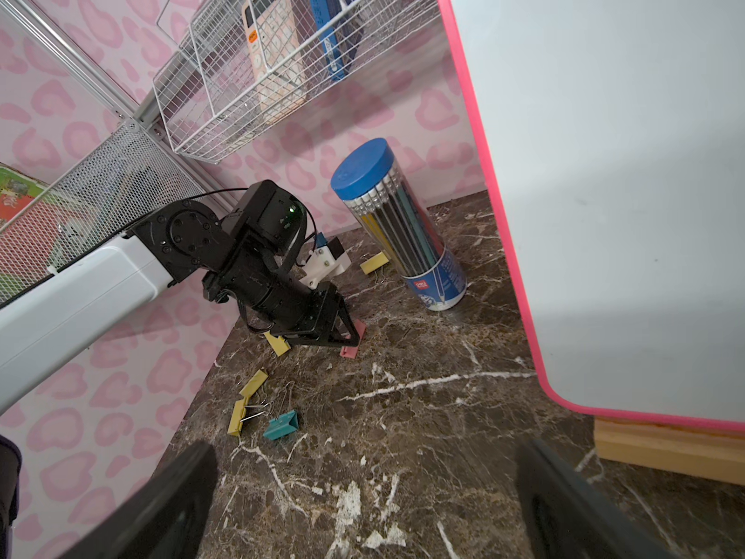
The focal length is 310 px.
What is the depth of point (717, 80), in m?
0.12
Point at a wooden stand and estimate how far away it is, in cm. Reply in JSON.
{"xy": [654, 445], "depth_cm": 18.4}
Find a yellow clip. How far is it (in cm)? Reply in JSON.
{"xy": [365, 266], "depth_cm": 54.5}
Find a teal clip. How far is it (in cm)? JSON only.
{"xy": [281, 425], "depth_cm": 44.1}
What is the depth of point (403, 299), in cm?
46.2
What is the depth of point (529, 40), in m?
0.14
